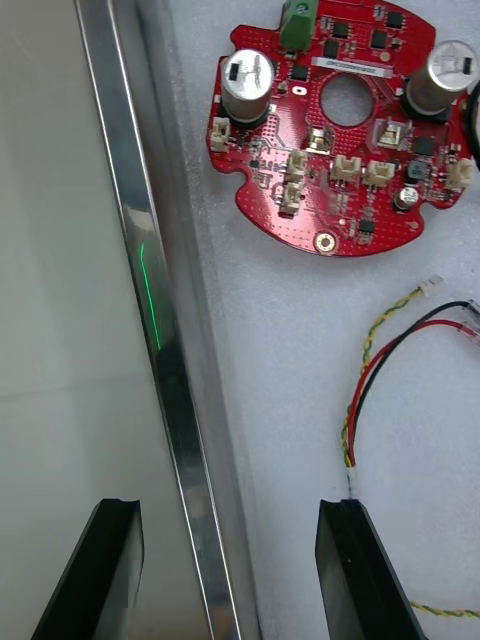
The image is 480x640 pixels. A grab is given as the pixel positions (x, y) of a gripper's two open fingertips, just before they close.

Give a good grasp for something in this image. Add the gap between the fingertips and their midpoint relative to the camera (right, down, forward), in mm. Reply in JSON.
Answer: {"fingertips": [[183, 101], [298, 126]], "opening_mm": 39, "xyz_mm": [3, -68, 129]}

